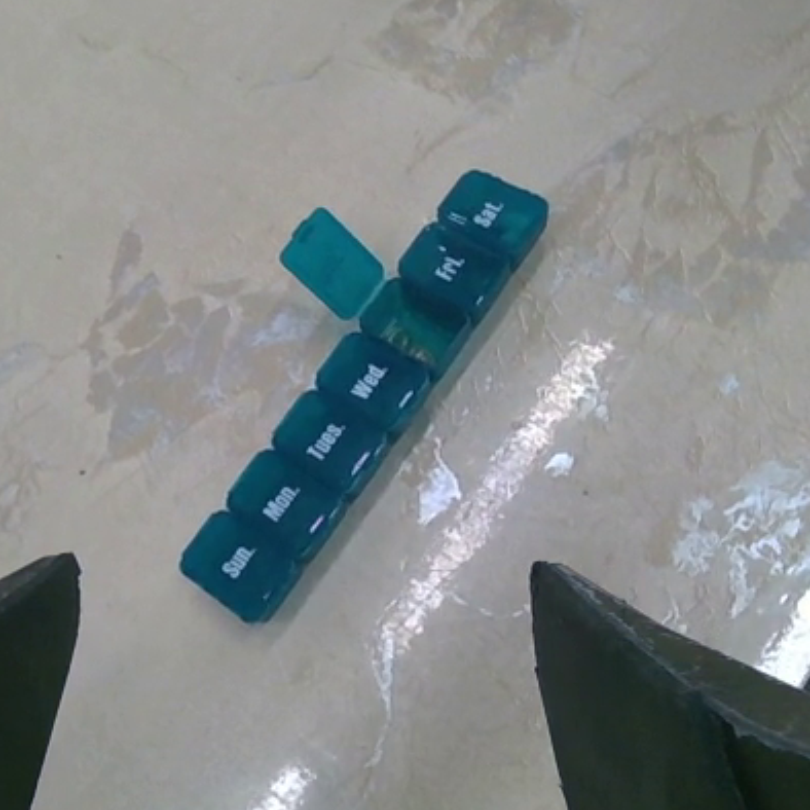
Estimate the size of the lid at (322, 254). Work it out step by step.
Real size ≈ 4.0 cm
Edges: (296, 228), (368, 300)
Apparent size = √((368 - 296)² + (300 - 228)²) = 102 px
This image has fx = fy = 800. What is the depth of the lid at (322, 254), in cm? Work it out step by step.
Depth = focal length × real size / apparent size = 800 × 4.0 / 102 = 31.4 cm
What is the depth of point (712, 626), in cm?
27.6
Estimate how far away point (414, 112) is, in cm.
37.4
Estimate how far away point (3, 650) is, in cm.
11.4
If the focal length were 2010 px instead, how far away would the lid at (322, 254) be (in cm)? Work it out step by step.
Depth = focal length × real size / apparent size = 2010 × 4.0 / 102 = 78.8 cm
